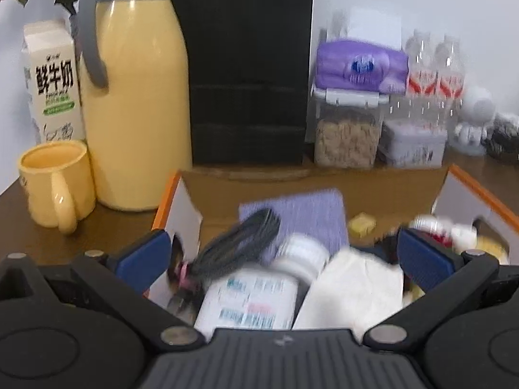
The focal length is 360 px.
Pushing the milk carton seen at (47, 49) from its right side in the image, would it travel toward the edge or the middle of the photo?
The edge
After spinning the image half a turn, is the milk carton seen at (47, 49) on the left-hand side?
No
